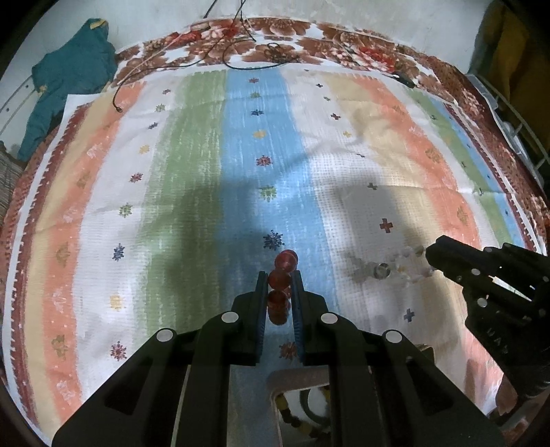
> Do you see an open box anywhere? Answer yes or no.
yes
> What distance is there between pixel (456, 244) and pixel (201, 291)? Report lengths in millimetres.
230
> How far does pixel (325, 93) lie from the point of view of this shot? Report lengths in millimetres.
373
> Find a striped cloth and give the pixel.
(241, 155)
